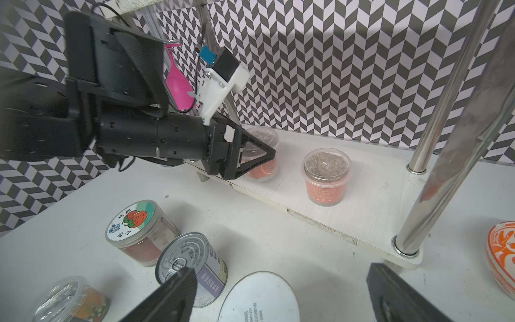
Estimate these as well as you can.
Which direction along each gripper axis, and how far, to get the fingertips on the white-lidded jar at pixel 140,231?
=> left by 21.3cm; down by 12.4cm; forward by 14.8cm
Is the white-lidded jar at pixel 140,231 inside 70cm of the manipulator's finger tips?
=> yes
